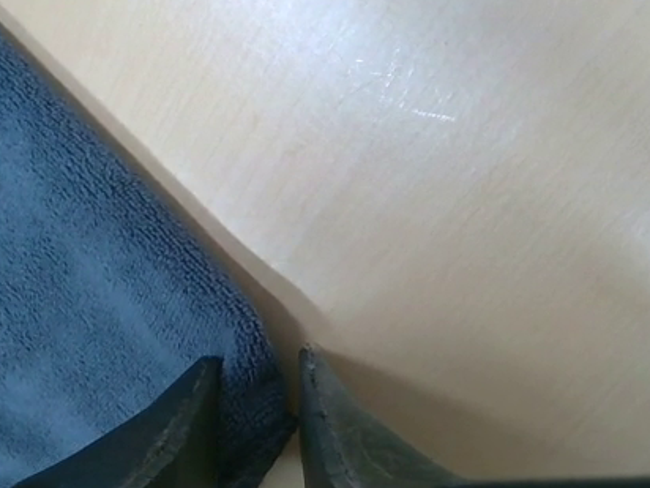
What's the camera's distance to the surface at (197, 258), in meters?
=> The surface at (197, 258) sits about 0.154 m away.
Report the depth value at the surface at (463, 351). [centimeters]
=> Roughly 14.2 cm from the viewpoint.
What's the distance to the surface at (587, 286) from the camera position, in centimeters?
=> The depth is 13.4 cm.
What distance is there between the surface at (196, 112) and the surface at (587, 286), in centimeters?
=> Somewhere around 10.1 cm.
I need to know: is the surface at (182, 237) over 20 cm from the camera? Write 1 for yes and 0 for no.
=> 0
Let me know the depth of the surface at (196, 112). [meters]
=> Close to 0.160 m.
